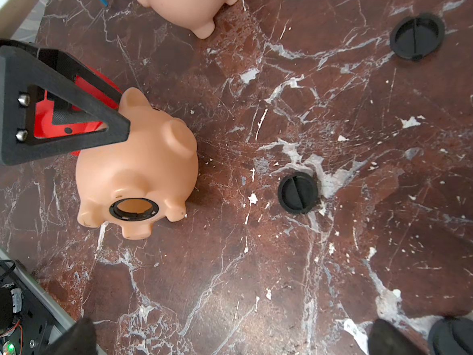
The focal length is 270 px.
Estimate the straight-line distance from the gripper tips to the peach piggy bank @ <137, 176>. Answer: Roughly 158 mm.
